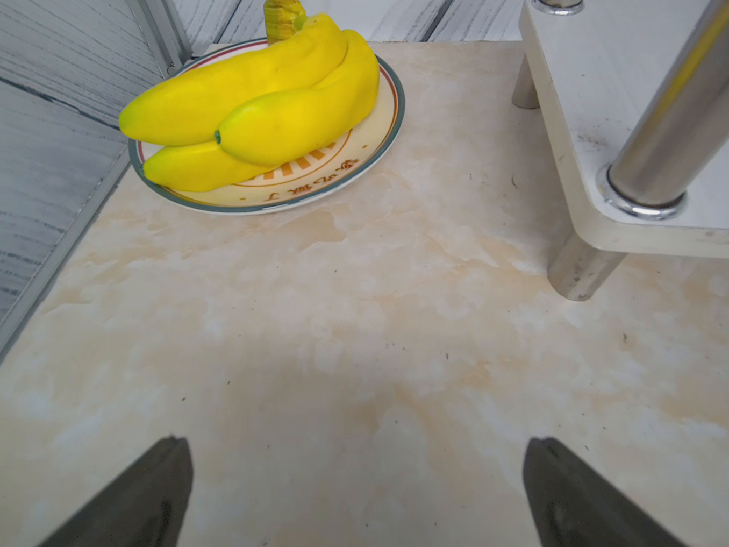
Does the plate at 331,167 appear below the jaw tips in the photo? No.
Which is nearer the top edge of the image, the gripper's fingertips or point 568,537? The gripper's fingertips.
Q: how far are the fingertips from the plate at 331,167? 176 mm.
